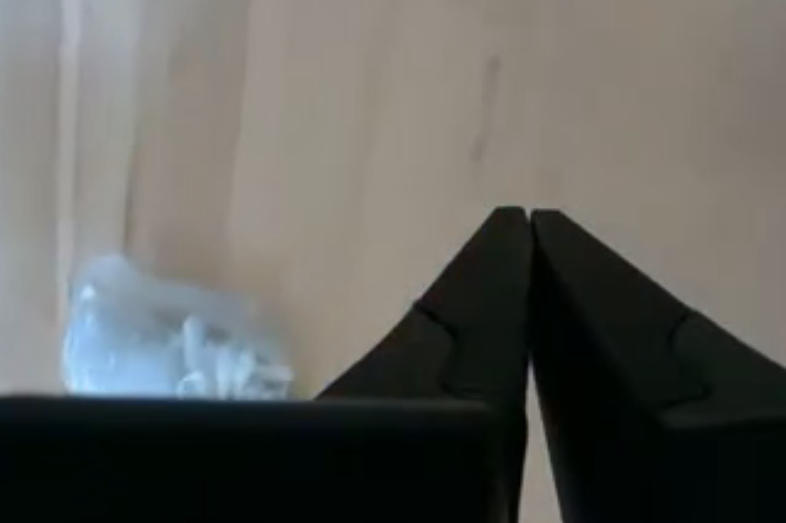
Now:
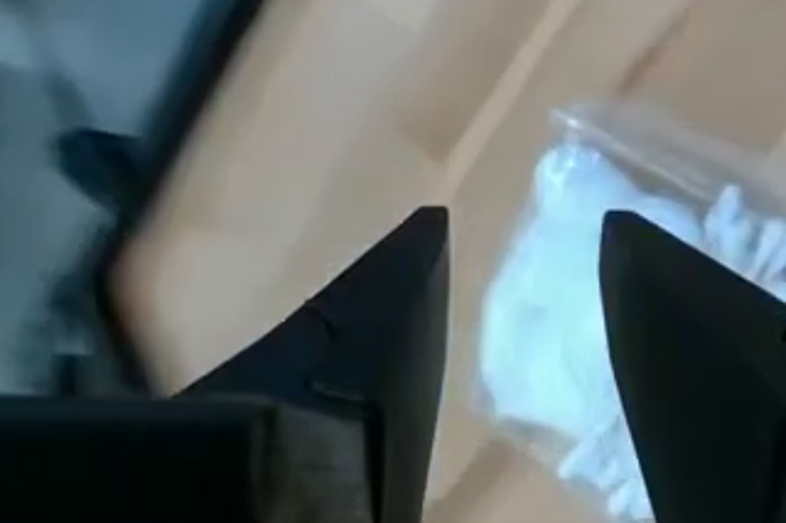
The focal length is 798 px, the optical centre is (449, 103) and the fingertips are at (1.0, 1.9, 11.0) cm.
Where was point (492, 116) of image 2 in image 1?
[62, 284]
